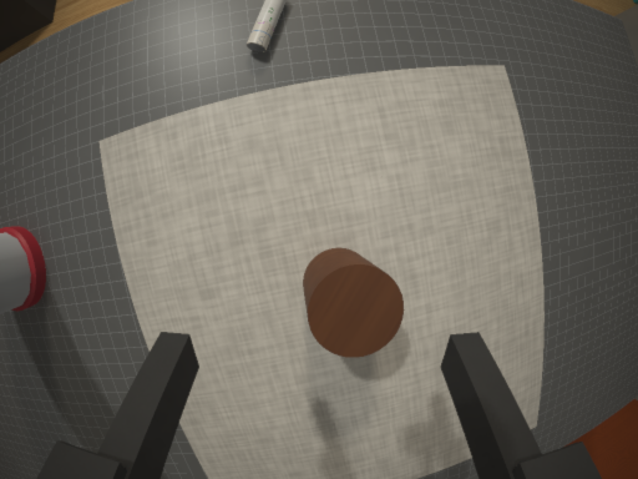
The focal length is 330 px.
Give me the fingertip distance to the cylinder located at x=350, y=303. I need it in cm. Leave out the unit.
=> 8.5
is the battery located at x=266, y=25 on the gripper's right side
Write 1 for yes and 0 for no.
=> 0
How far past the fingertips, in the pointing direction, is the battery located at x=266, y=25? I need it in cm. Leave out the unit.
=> 20.8
